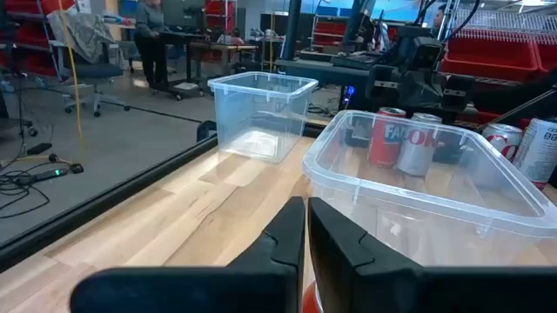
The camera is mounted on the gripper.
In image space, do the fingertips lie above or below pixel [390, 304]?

Above.

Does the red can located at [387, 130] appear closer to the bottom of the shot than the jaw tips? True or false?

False.

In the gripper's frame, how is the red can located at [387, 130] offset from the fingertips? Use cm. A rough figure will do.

Right by 14 centimeters, down by 5 centimeters, forward by 30 centimeters.

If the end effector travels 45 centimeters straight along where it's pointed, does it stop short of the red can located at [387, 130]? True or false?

False.

